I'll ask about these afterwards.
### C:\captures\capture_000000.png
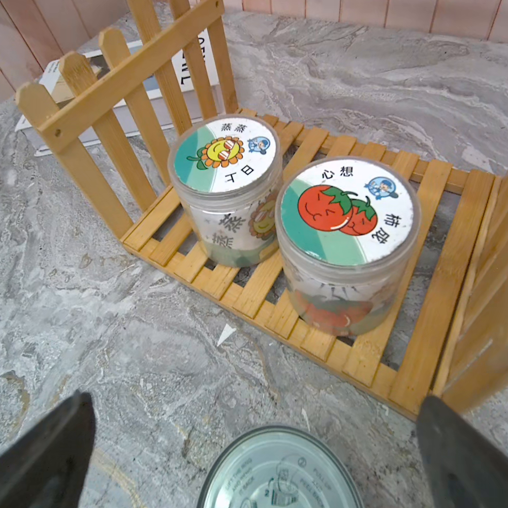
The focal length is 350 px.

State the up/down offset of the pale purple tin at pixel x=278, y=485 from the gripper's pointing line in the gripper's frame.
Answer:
3.3 inches down.
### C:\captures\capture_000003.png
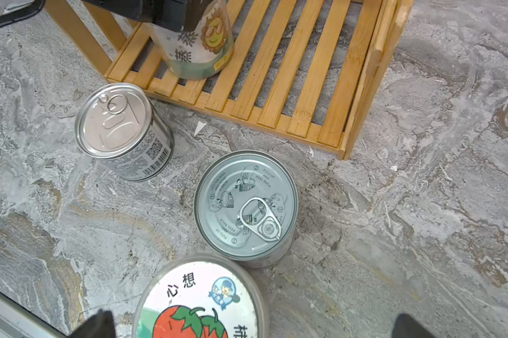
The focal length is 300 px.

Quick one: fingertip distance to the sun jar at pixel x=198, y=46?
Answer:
10.0 inches.
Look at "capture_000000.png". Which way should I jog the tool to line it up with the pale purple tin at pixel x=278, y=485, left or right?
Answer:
Right.
